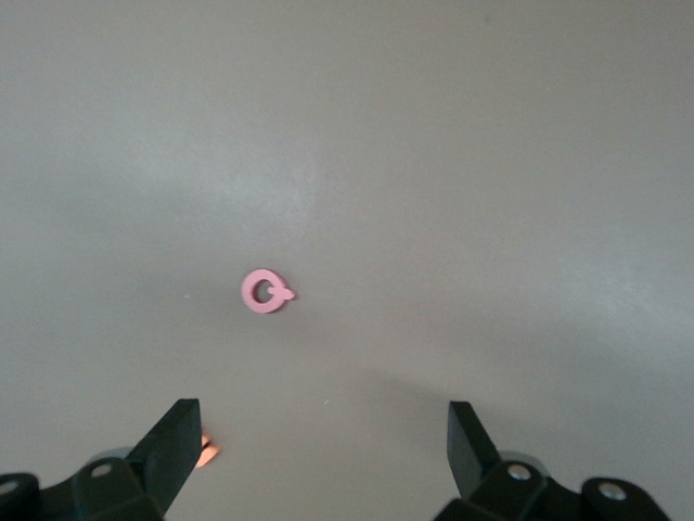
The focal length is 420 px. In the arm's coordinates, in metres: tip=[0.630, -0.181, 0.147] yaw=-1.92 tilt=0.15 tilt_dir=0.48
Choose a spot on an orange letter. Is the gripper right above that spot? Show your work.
Orange letter: pixel (211, 447)
Spot straight below the gripper: (360, 350)
Gap right in the picture ≈ -0.117 m
Gap up in the picture ≈ -0.076 m
Picture right, in the arm's axes = (cos(yaw), sin(yaw)) = (cos(-1.92), sin(-1.92)) = (-0.342, -0.940)
Picture up, in the arm's axes = (-sin(yaw), cos(yaw)) = (0.940, -0.342)
Move = gap right * picture right + gap up * picture up = -0.117 * (-0.342, -0.940) + (-0.076) * (0.940, -0.342) = (-0.031, 0.136) m
New position = tip + move = (0.630, -0.181) + (-0.031, 0.136) = (0.599, -0.045) m
Length of the move = sqrt((-0.031)^2 + 0.136^2) = 0.139 m
Lined up (within 0.02 m)? 0.139 >= 0.02, so no
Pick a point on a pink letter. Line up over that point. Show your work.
Pink letter: pixel (266, 291)
Spot straight below the gripper: (360, 350)
Gap right in the picture ≈ -0.072 m
Gap up in the picture ≈ 0.046 m
Picture right, in the arm's axes = (cos(yaw), sin(yaw)) = (cos(-1.92), sin(-1.92)) = (-0.342, -0.940)
Picture up, in the arm's axes = (-sin(yaw), cos(yaw)) = (0.940, -0.342)
Move = gap right * picture right + gap up * picture up = -0.072 * (-0.342, -0.940) + 0.046 * (0.940, -0.342) = (0.068, 0.052) m
New position = tip + move = (0.630, -0.181) + (0.068, 0.052) = (0.698, -0.129) m
Length of the move = sqrt(0.068^2 + 0.052^2) = 0.086 m
Lined up already (within 0.02 m)? 0.086 >= 0.02, so no
